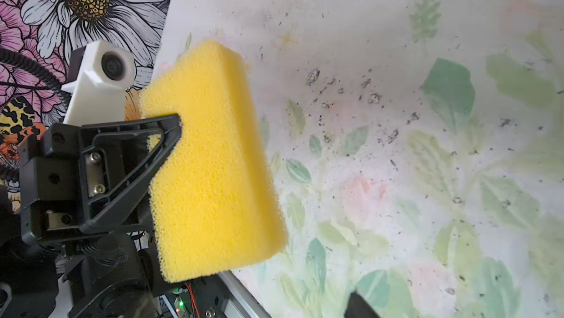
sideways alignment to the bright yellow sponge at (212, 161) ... Left by 18 mm
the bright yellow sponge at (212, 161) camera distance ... 152 mm
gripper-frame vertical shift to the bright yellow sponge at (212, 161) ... Up by 13 mm
